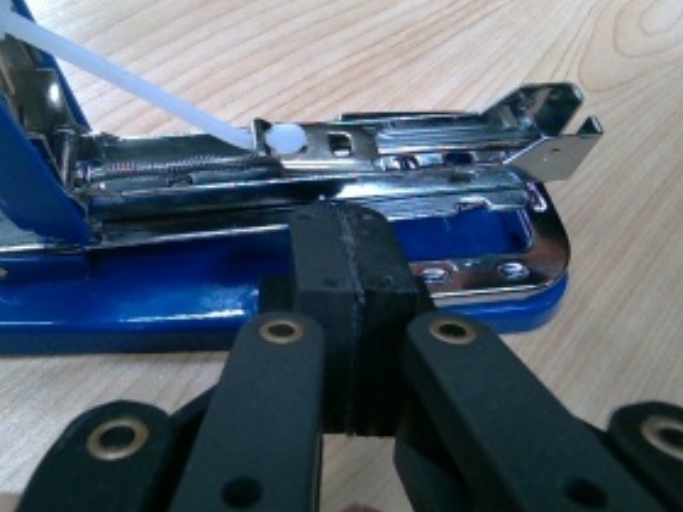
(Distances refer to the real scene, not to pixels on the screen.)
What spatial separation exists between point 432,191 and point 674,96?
12.9 cm

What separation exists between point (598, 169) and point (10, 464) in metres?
0.167

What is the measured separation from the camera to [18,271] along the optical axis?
0.319 ft

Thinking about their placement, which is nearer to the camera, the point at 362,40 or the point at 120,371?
the point at 120,371

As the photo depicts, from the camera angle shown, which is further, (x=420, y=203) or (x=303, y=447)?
(x=420, y=203)

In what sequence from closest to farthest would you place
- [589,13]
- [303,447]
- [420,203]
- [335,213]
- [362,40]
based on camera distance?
[303,447] < [335,213] < [420,203] < [362,40] < [589,13]

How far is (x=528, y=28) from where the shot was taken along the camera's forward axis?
0.201 m

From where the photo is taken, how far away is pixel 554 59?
0.192 metres

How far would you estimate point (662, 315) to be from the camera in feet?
0.457

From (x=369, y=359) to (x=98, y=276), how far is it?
0.061 m

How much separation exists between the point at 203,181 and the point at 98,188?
0.020 metres

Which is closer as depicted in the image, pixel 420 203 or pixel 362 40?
pixel 420 203

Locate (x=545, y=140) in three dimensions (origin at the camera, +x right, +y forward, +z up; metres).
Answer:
(0.040, 0.110, 0.023)

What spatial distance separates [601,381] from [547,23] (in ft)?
0.459

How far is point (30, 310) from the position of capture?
0.320 ft

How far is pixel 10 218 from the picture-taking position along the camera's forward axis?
0.091m

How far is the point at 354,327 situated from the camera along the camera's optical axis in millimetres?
73

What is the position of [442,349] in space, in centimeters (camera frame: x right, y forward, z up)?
(1.2, 6.6, -1.1)

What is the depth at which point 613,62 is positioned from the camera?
19.6 cm

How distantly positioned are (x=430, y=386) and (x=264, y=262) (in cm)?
5.3

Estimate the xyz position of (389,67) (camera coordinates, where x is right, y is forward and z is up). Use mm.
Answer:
(15, 175, 62)

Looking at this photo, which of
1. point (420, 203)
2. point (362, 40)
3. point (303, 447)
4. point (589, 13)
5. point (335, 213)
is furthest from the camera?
point (589, 13)

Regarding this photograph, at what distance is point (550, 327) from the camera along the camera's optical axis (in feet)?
0.431
